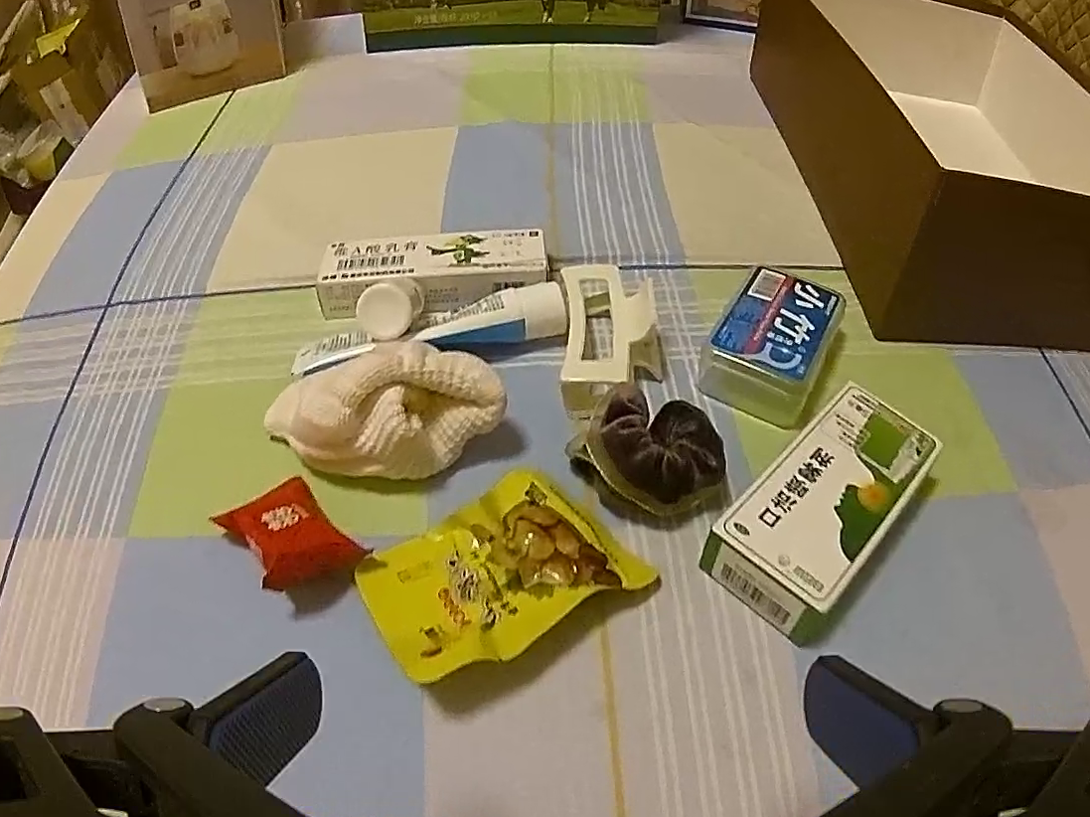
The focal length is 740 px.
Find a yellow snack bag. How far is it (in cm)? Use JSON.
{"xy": [475, 589], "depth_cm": 27.8}
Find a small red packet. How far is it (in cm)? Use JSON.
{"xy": [293, 540], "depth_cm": 27.8}
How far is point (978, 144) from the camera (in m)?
0.539
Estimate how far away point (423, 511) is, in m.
0.320
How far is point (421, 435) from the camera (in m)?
0.309
